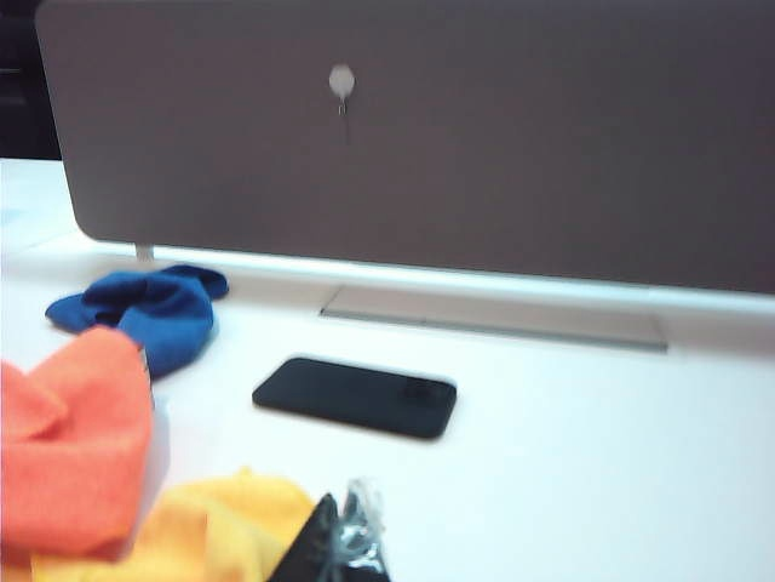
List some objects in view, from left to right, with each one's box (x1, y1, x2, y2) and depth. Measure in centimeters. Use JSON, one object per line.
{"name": "orange cloth", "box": [0, 327, 151, 554], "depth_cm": 35.9}
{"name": "yellow cloth", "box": [31, 470, 312, 582], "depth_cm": 26.7}
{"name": "gray desk divider panel", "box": [38, 0, 775, 293], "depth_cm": 60.6}
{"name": "blue cloth", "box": [46, 266, 228, 377], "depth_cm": 56.8}
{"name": "black smartphone", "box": [252, 358, 457, 439], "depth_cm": 45.0}
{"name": "white hook", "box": [328, 64, 355, 104], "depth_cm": 64.9}

